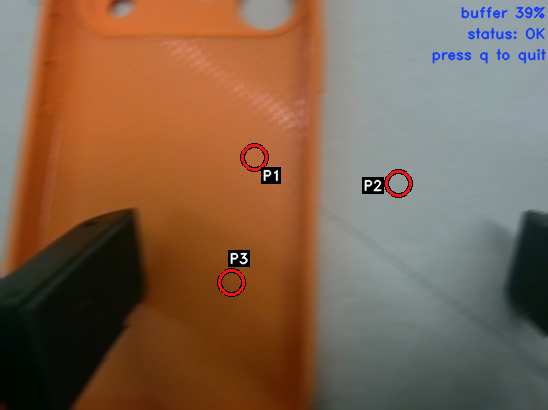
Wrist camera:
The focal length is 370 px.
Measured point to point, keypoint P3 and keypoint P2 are 0.05 m apart.
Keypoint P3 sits 0.09 m from the camera.
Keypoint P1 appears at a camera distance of 0.10 m.
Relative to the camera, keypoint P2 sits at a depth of 0.10 m.
